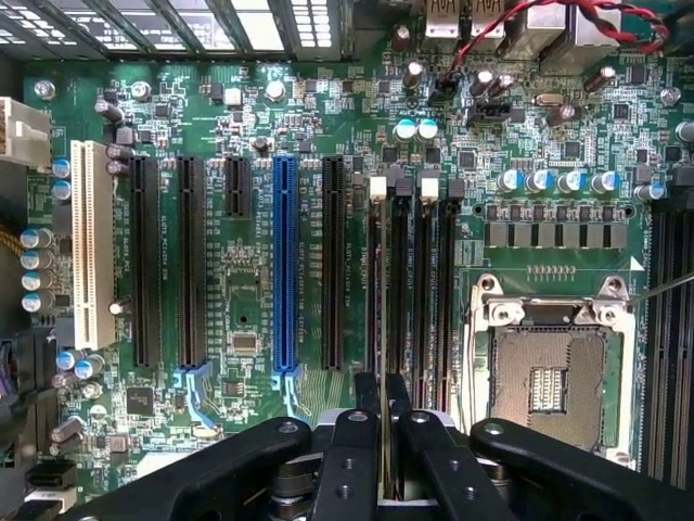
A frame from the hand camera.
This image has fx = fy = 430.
Euclidean distance the thin green ram stick at 382,271 to point 361,175 (inches): 1.7
the thin green ram stick at 382,271 distance to camera (inches): 7.2
depth to point 202,433 (inches): 7.5
the green motherboard at 249,325 camera distance (inches): 7.5
the green motherboard at 249,325 distance from point 467,204 (inches): 4.3
point 467,204 distance to camera (inches): 7.3
distance between point 300,177 and point 412,27 (inches): 3.1
depth to point 300,177 (inches): 7.3
